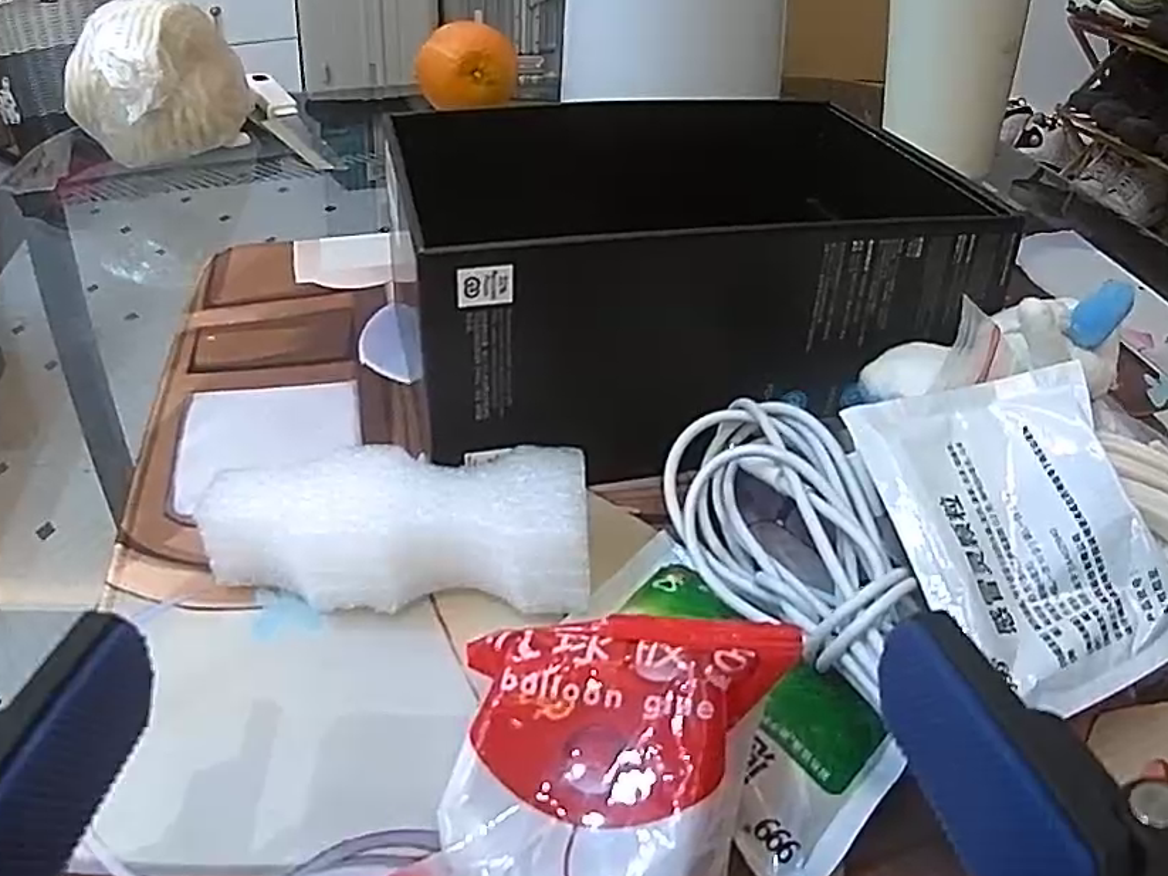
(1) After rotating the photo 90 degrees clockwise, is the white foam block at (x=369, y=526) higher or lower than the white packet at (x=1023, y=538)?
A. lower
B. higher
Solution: B.
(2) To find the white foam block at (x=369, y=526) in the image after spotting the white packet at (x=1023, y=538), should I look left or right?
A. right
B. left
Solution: B.
